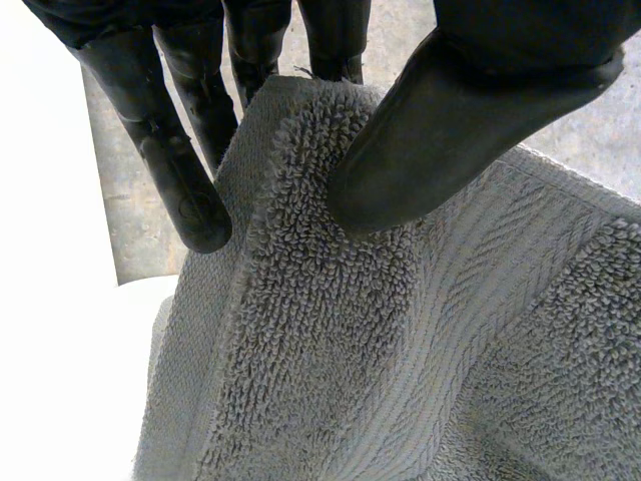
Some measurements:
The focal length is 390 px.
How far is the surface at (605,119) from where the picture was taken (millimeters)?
700 millimeters

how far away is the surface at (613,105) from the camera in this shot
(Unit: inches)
27.5 inches

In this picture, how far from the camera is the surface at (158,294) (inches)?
22.6 inches

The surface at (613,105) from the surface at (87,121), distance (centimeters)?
88.1 centimeters

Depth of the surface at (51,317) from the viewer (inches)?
18.0 inches

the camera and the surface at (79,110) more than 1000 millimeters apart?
no

